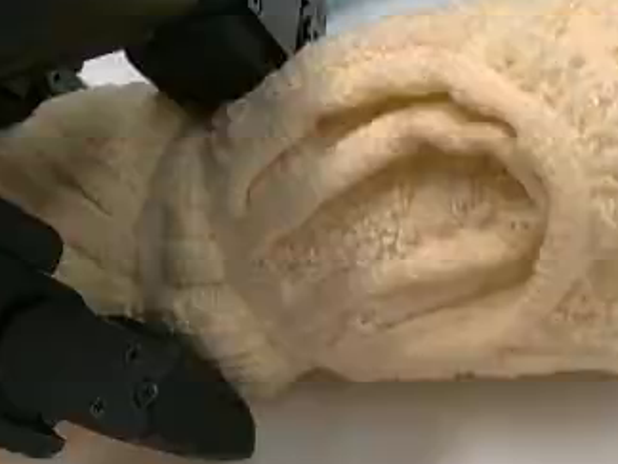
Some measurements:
What distance separates the towel at (453, 218) from pixel (370, 424)?
=> 0.048 m
Please report the distance between the lens and the towel at (453, 218).
=> 0.108 m
Out of pixel (285, 182) and pixel (370, 424), which one is the farther away?
=> pixel (370, 424)
what is distance of pixel (323, 266) to the camera
=> 0.117 m
